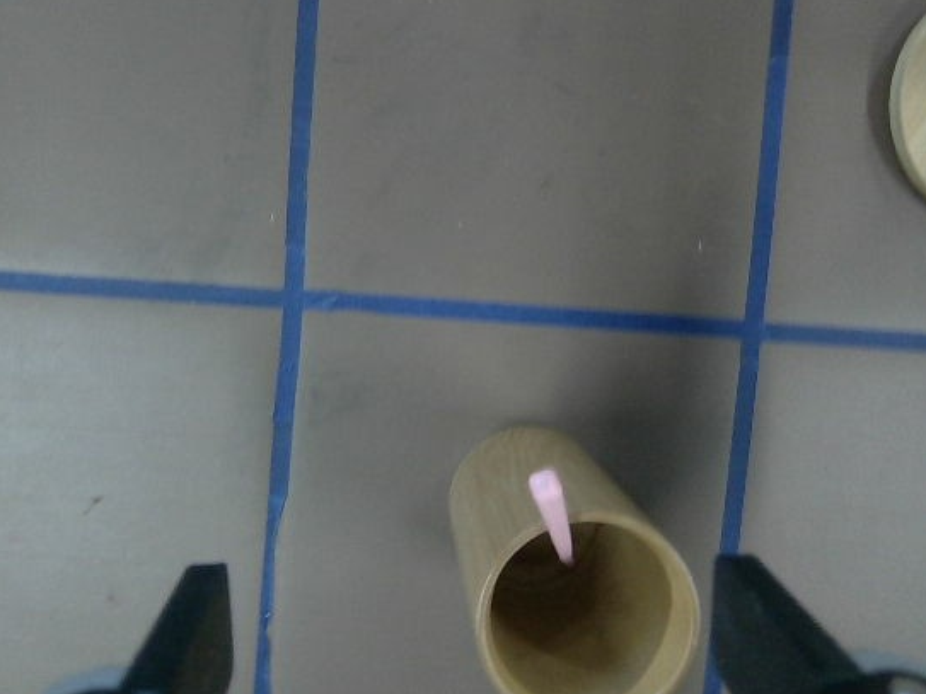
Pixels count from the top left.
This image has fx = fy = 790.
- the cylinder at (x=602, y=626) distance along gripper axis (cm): 17.0
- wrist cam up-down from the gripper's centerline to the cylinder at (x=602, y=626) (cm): down 10.2
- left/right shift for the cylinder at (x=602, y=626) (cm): right 7.1
